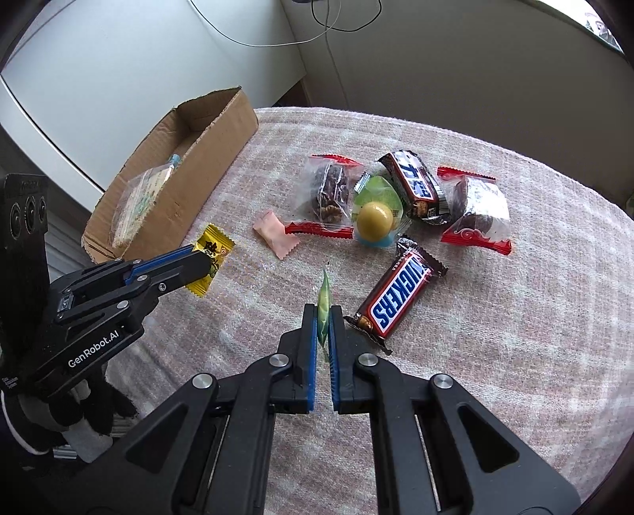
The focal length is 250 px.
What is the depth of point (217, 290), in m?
0.194
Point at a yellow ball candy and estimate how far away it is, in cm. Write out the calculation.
Location: (375, 218)
Edge pixels: (365, 239), (383, 204)
Size in the image = √((383 - 365)² + (239 - 204)²) = 39 px
Actual size ≈ 2.8 cm
Depth = focal length · actual size / size in the image = 250 · 2.8 / 39 = 17.9 cm
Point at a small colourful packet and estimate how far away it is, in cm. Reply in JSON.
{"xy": [214, 242], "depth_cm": 15.8}
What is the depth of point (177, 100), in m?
0.334
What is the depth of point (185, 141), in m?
0.330
